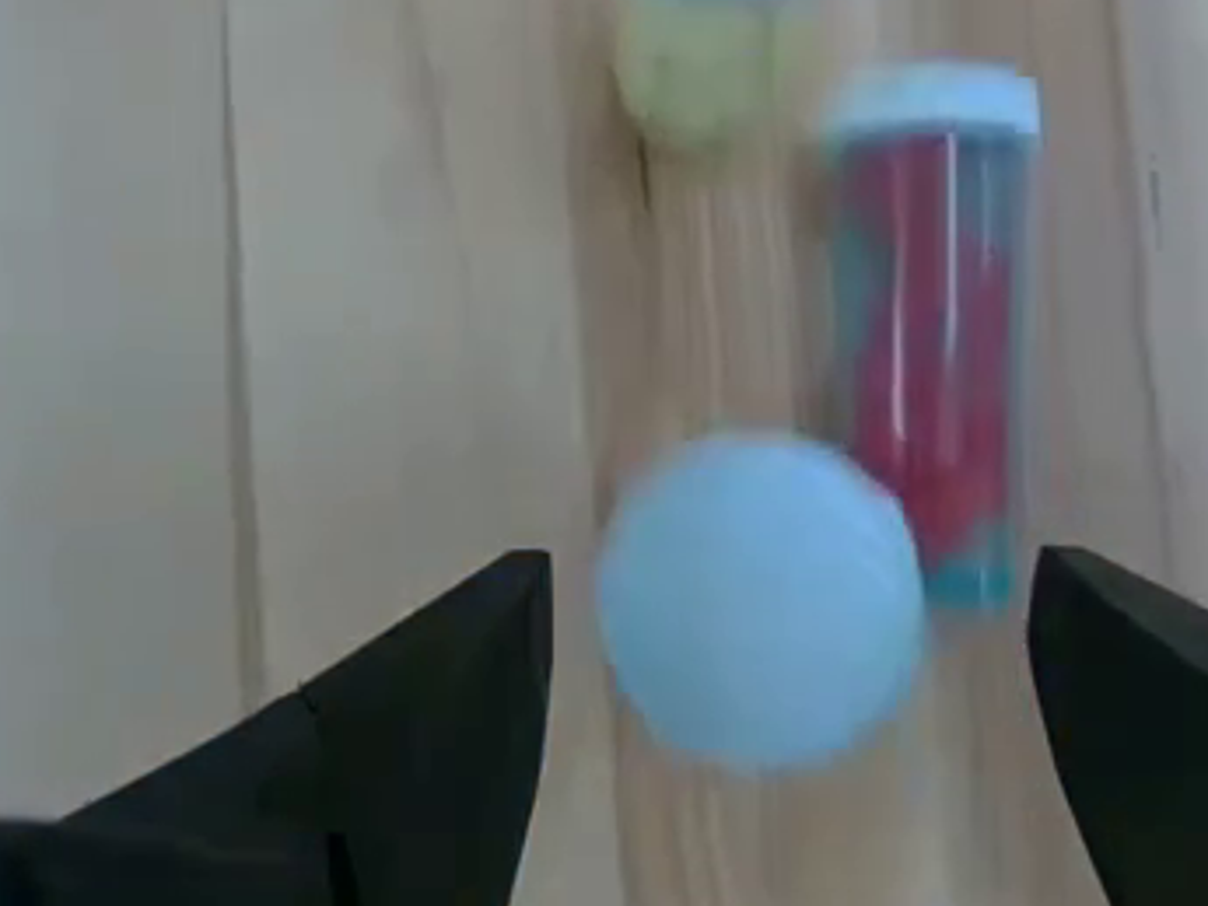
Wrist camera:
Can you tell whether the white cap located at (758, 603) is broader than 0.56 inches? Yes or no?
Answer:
Yes
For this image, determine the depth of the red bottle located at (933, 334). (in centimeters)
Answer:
13.5 centimeters
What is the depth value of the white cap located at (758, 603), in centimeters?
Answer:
8.8 centimeters
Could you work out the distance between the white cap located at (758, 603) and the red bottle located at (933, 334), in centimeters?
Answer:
5.8 centimeters
